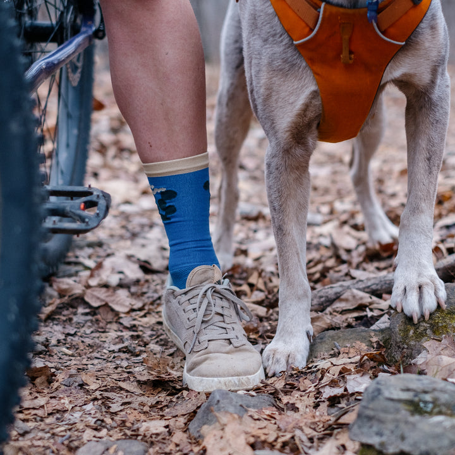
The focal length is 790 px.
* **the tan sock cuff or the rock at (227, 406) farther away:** the tan sock cuff
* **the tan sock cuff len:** 9.4 cm
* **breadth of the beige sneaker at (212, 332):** 11.0 cm
